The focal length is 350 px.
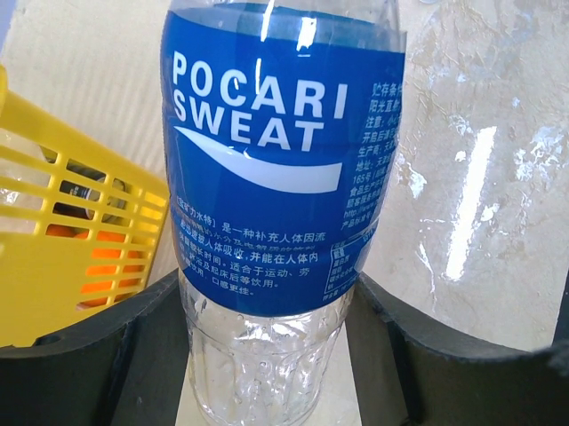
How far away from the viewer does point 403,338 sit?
7.5cm

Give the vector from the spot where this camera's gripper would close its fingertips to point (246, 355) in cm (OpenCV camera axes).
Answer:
(-0.6, 2.2, -3.4)

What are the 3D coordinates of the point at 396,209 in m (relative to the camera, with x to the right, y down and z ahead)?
(0.103, -0.006, 0.335)

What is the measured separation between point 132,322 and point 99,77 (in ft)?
1.445

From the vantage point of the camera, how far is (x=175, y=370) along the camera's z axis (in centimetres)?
11.4

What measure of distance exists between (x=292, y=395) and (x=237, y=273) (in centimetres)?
6.8

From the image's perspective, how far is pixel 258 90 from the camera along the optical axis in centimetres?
6.3

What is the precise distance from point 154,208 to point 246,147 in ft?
1.000

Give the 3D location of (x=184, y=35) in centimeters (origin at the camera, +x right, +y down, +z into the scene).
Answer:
(-2.0, -3.5, 6.5)

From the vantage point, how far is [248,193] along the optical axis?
2.97 inches

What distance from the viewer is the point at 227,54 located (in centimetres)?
6.2

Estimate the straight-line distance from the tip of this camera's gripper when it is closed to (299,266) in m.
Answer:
0.062

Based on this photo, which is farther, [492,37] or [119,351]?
[492,37]

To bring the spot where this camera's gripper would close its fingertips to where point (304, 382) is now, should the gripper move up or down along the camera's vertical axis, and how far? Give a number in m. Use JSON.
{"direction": "down", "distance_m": 0.038}

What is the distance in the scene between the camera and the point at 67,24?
1.456ft

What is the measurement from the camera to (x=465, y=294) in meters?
0.315

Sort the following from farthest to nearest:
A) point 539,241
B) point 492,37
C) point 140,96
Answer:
point 140,96 → point 492,37 → point 539,241

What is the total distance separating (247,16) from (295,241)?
4.8 cm

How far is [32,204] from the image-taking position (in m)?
0.212

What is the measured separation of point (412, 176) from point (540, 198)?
4.44 inches

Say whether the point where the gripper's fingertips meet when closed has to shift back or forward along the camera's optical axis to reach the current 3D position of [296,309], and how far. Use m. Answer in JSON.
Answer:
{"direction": "back", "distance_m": 0.049}

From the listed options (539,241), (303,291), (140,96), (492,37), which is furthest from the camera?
(140,96)

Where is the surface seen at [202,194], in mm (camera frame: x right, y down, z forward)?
(-20, -5, 80)

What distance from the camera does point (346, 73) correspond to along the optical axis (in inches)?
2.50

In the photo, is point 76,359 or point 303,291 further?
point 303,291

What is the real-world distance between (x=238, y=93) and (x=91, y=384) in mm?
61
